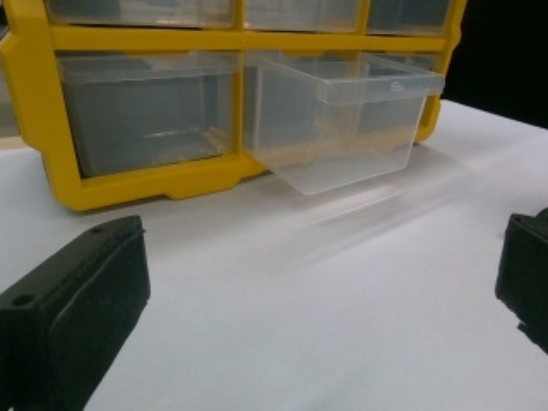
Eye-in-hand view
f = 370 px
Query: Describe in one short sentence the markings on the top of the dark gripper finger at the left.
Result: It has small round, dark hole-like marks on it.
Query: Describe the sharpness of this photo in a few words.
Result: Slightly soft and grainy
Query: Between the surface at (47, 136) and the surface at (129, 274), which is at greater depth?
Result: I'd go with the surface at (47, 136).
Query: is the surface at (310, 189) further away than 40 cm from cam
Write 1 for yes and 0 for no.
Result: 0
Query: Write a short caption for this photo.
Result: Robot gripper facing an open drawer
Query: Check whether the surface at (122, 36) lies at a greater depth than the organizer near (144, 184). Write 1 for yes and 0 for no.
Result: 0
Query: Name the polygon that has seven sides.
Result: Heptagon
